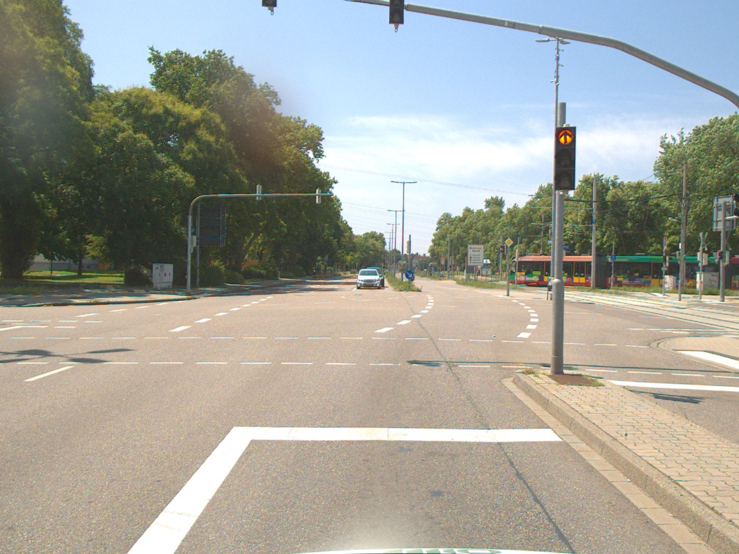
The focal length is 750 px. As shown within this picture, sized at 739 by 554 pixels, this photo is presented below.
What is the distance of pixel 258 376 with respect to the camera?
1045 cm

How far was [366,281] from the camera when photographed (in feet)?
185

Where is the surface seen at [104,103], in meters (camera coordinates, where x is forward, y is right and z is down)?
(45.78, -16.02, -10.03)

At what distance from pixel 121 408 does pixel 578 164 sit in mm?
6255

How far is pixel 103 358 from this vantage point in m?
12.6

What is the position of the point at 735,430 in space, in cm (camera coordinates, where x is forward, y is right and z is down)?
(708, 354, 142)

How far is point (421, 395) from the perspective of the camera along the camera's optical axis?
9.02 m

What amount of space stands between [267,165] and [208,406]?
4594cm

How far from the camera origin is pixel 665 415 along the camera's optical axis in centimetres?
720

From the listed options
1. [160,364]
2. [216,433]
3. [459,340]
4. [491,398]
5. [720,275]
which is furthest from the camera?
[720,275]

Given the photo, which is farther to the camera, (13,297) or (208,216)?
(208,216)

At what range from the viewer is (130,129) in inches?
1691

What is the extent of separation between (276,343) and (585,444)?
9.24 meters

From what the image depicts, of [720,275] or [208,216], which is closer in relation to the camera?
[208,216]

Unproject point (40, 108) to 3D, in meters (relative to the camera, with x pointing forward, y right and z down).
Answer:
(39.02, -16.85, -8.25)

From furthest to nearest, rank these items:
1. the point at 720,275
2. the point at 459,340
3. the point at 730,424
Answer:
the point at 720,275, the point at 459,340, the point at 730,424

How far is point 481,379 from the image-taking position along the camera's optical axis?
33.4 feet

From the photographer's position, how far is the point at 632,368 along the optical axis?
483 inches

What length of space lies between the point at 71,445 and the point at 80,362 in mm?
5917

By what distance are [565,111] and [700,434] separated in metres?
5.03

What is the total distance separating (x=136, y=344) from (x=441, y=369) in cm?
668

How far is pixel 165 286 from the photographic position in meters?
45.2

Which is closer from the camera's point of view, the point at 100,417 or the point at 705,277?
the point at 100,417
